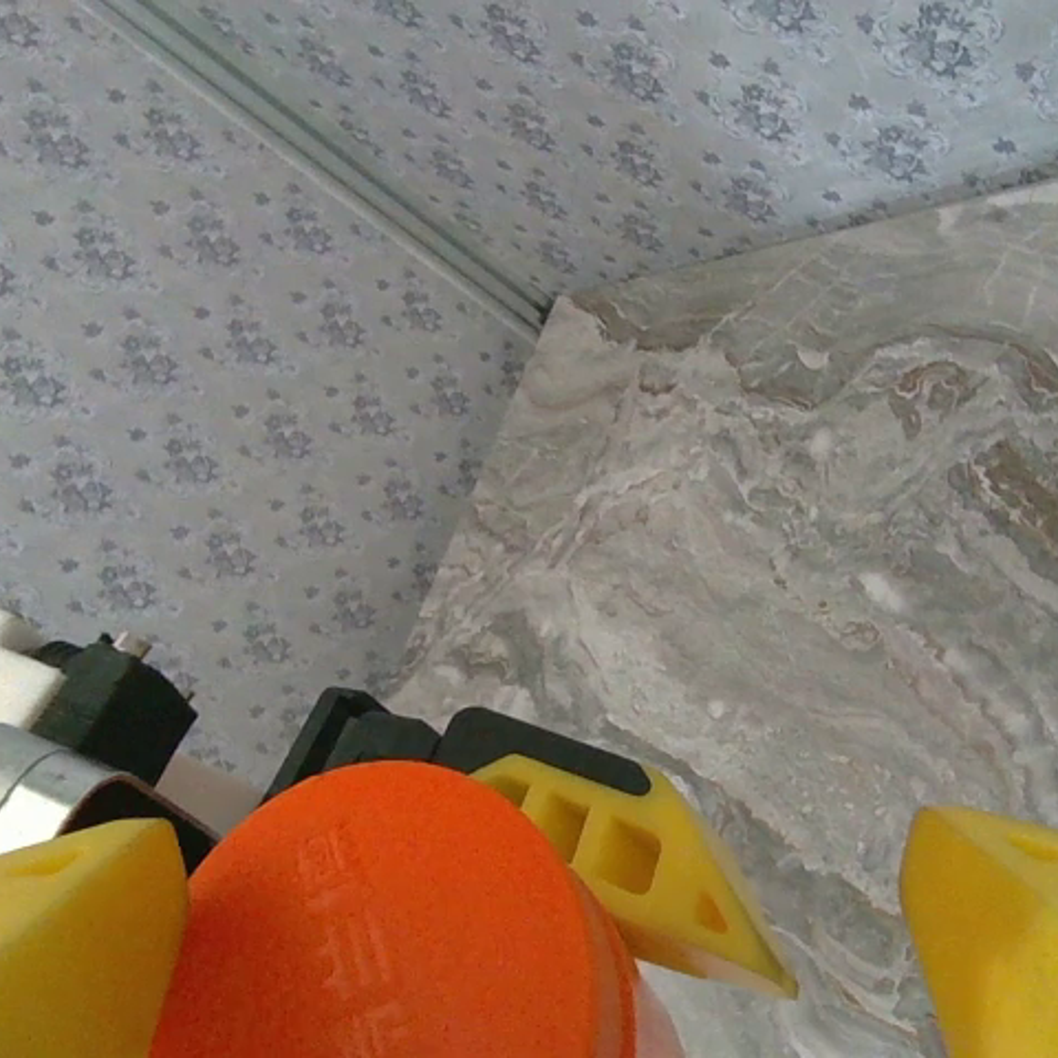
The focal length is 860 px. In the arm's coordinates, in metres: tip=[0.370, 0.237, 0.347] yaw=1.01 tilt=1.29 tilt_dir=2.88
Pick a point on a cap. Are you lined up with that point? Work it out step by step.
Cap: pixel (400, 926)
Spot straight below the gripper: (543, 855)
Error right in the picture ≈ -0.008 m
Error up in the picture ≈ -0.008 m
Picture right, in the arm's axes = (cos(yaw), sin(yaw)) = (cos(1.01), sin(1.01)) = (0.532, 0.847)
Picture up, in the arm's axes = (-sin(yaw), cos(yaw)) = (-0.847, 0.532)
Move = error right · picture right + error up · picture up = -0.008 · (0.532, 0.847) + (-0.008) · (-0.847, 0.532) = (0.003, -0.011) m
Goal = tip + move = (0.370, 0.237) + (0.003, -0.011) = (0.373, 0.226) m
Length of the move = √(0.003² + (-0.011)²) = 0.011 m
Lined up (within 0.02 m)? 0.011 < 0.02, so yes
